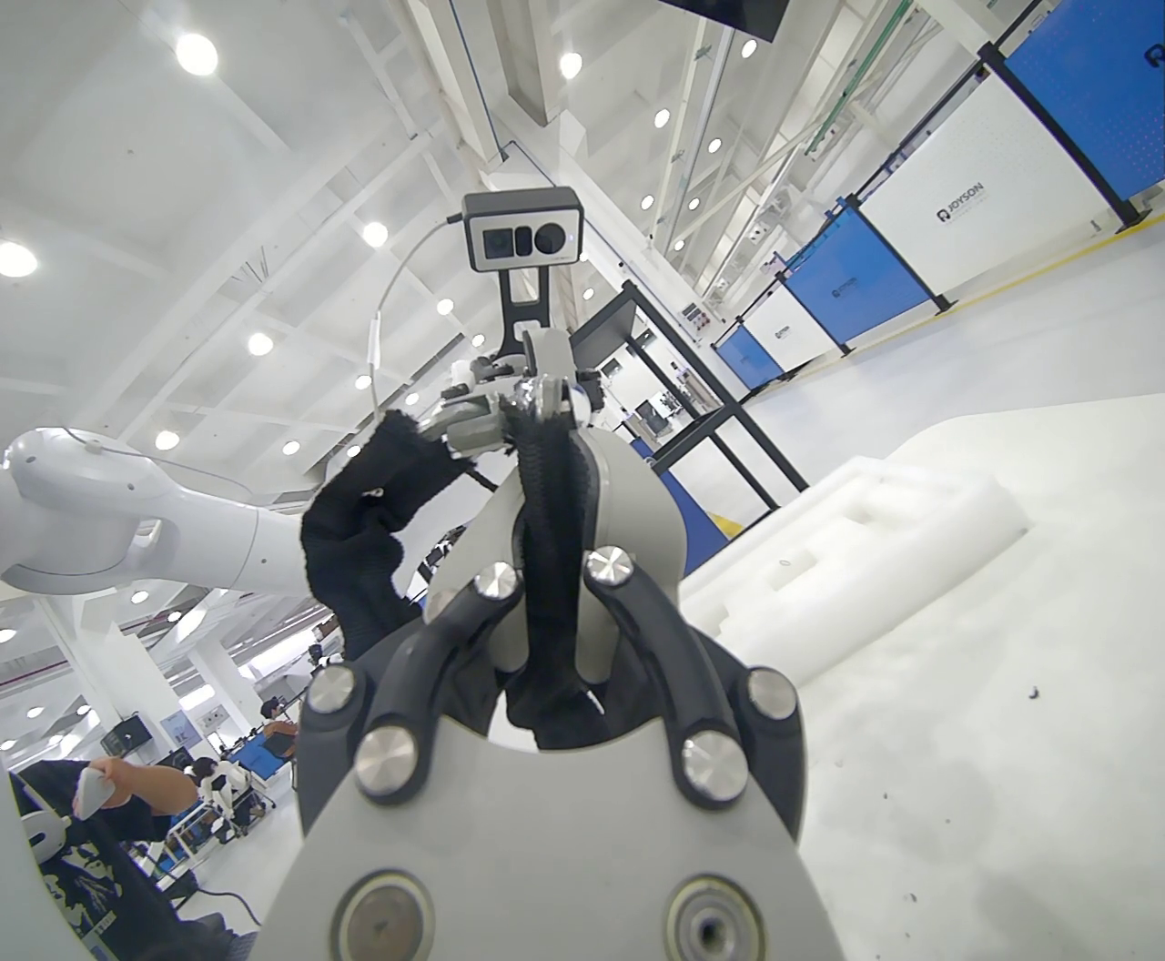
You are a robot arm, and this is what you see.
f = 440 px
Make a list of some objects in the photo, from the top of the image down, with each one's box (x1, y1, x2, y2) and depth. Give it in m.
- white partition panel: [862, 76, 1107, 292], 2.212 m
- blue partition panel: [786, 207, 928, 343], 3.274 m
- black metal rack: [571, 281, 808, 512], 0.975 m
- white partition panel: [744, 284, 836, 371], 4.135 m
- blue partition panel: [714, 325, 784, 390], 4.789 m
- white foam block: [680, 458, 1028, 684], 0.329 m

